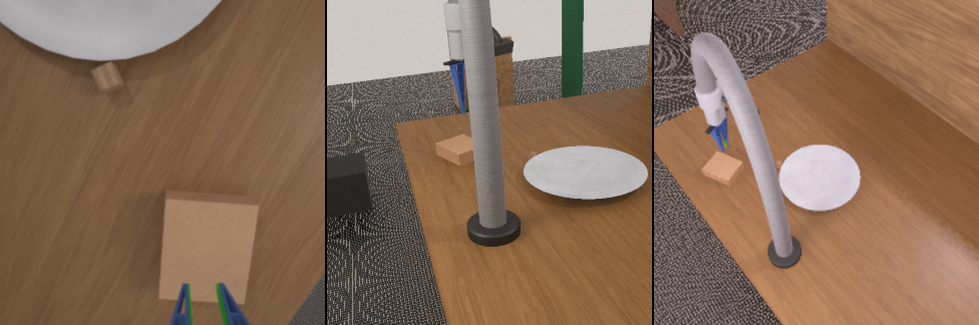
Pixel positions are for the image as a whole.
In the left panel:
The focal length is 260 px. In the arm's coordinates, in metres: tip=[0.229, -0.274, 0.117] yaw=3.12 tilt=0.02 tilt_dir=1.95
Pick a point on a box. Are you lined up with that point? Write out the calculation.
Box: pixel (206, 244)
Going straight down, the gripper lands at: (194, 232)
Gap right in the image ≈ 0.011 m
Gap up in the image ≈ -0.012 m
Image right, in the arm's axes = (cos(yaw), sin(yaw)) = (cos(3.12), sin(3.12)) = (-1.000, 0.022)
Image up, in the arm's axes = (-sin(yaw), cos(yaw)) = (-0.022, -1.000)
Move = gap right * image right + gap up * image up = 0.011 * (-1.000, 0.022) + (-0.012) * (-0.022, -1.000) = (-0.011, 0.012) m
Goal = tip + move = (0.229, -0.274) + (-0.011, 0.012) = (0.218, -0.262) m
Distance to move = sqrt((-0.011)^2 + 0.012^2) = 0.016 m
Lined up (within 0.02 m)? 0.016 < 0.02, so yes
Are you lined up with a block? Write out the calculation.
Block: pixel (107, 77)
Going straight down, the gripper lands at: (194, 232)
Gap right in the image ≈ -0.069 m
Gap up in the image ≈ 0.131 m
Image right, in the arm's axes = (cos(yaw), sin(yaw)) = (cos(3.12), sin(3.12)) = (-1.000, 0.022)
Image up, in the arm's axes = (-sin(yaw), cos(yaw)) = (-0.022, -1.000)
Move = gap right * image right + gap up * image up = -0.069 * (-1.000, 0.022) + 0.131 * (-0.022, -1.000) = (0.066, -0.133) m
Goal = tip + move = (0.229, -0.274) + (0.066, -0.133) = (0.295, -0.407) m
Distance to move = sqrt(0.066^2 + (-0.133)^2) = 0.148 m
Lined up (within 0.02 m)? 0.148 >= 0.02, so no
